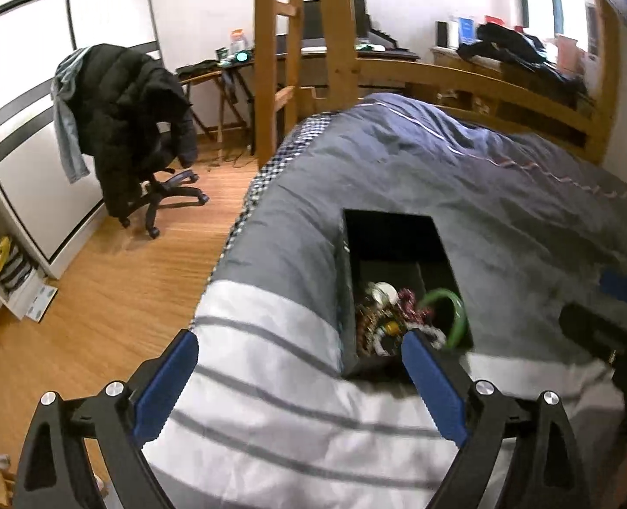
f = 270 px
So how far away from us is pixel <325, 319> in this picture? I need it in cm. Answer: 27 centimeters
How far are pixel <178, 229> and pixel <152, 421> from each other? I need it in cm. Answer: 144 centimeters
distance camera pixel <178, 229>
I need it in cm. Answer: 132 centimeters
Camera distance of pixel <104, 303>? I need it in cm. Answer: 99 centimeters
Depth of pixel <420, 399> minus depth of pixel <152, 421>? I need it in cm. Answer: 16 centimeters
Which is the more distant of pixel <372, 466> and pixel <364, 220>? Answer: pixel <364, 220>
how far is pixel <104, 303> from pixel <420, 399> in real life
I need it in cm. Answer: 134 centimeters
